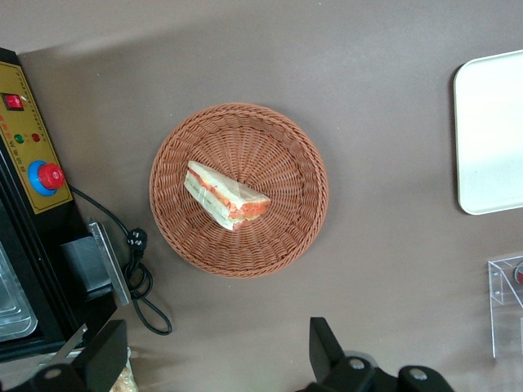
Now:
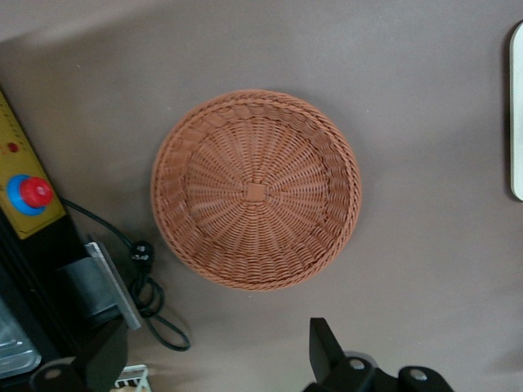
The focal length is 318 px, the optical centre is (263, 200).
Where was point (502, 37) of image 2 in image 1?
[448, 76]
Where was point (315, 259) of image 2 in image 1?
[287, 252]
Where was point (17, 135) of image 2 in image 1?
[40, 127]
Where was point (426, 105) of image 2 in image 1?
[387, 126]
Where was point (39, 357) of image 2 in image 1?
[36, 322]
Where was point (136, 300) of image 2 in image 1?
[127, 281]
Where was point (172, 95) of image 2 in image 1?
[174, 103]
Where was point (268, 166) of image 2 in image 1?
[251, 168]
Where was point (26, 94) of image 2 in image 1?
[51, 95]
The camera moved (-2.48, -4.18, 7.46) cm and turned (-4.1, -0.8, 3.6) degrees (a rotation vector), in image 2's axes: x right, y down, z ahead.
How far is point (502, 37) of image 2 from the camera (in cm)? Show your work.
Match in image 1: (448, 76)
Lens distortion: small
With the camera's turn undone = (448, 76) rotated by (4.1, 0.8, -3.6) degrees = (451, 36)
Disparity in x = 451 - 502 = -51 px
Pixels from centre = 451 - 263 = 188 px
Depth = (focal length * move right - pixels from centre * move ahead) / disparity = (318 * (-2.48) - 188 * 7.46) / (-51) = (-788.64 - 1402.48) / (-51) = -2191.12 / (-51) = 43.0 cm
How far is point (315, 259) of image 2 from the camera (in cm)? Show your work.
Match in image 1: (287, 252)
Lens distortion: small
With the camera's turn undone = (287, 252) rotated by (4.1, 0.8, -3.6) degrees = (294, 227)
Disparity in y = 227 - 259 = -32 px
Pixels from centre = 227 - 200 = 27 px
Depth = (focal length * move down - pixels from centre * move ahead) / disparity = (318 * (-4.18) - 27 * 7.46) / (-32) = (-1329.24 - 201.42) / (-32) = -1530.66 / (-32) = 47.8 cm
